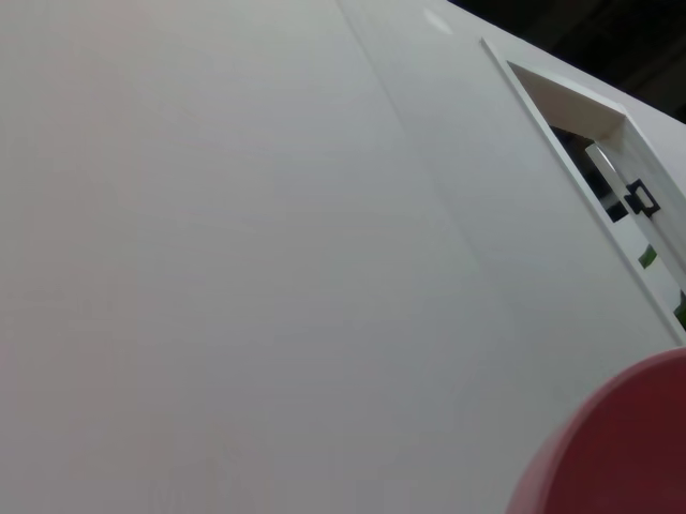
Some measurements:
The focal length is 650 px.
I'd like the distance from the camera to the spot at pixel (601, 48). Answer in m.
4.531
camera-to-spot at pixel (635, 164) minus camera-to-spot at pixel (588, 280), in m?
0.766
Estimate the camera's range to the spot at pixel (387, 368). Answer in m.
0.676
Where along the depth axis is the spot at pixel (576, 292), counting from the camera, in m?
1.067
